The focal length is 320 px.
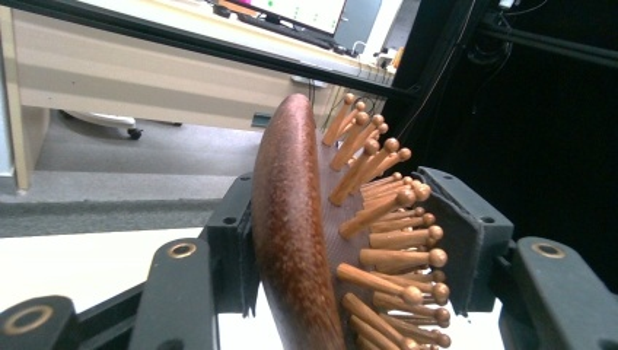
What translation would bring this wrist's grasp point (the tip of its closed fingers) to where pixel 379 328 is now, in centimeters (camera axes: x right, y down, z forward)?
(0.8, 3.0, -3.6)

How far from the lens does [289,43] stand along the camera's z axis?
126.5 centimetres

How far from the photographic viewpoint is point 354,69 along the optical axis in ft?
4.734

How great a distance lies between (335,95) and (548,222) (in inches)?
38.19

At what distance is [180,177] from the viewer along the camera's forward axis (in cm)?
150.3

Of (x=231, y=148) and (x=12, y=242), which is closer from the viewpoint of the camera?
(x=12, y=242)

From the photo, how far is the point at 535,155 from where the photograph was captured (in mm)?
1123

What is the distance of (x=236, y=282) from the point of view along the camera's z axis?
0.078 meters

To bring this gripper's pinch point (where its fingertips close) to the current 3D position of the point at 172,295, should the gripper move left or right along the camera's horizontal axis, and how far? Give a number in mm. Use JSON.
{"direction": "left", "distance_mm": 34}

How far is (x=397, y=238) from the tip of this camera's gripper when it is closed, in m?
0.029

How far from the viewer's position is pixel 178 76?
3.816 feet

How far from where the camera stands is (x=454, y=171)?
1.398 metres

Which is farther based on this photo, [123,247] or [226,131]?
[226,131]

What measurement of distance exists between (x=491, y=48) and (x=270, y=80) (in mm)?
882

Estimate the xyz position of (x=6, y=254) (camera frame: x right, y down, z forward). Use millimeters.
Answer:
(-259, 68, 269)

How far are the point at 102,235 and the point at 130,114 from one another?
3.338 feet

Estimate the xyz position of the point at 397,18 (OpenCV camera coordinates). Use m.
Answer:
(1.176, -2.111, 4.234)

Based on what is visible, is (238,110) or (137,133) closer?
(238,110)

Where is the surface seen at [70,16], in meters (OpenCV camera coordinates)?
(-0.530, -0.351, 0.695)

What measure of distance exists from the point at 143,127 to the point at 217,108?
75.0 cm

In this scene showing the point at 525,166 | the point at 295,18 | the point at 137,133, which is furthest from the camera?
the point at 137,133

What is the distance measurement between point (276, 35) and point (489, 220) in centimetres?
133.5

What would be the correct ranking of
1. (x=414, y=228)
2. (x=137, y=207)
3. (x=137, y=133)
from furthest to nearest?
(x=137, y=133) > (x=137, y=207) > (x=414, y=228)

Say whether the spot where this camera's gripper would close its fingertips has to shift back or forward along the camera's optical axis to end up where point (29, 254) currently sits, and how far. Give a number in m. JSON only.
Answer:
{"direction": "forward", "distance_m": 0.161}

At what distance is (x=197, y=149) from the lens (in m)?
1.782

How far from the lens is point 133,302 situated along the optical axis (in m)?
0.065

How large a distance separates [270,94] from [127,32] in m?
0.652
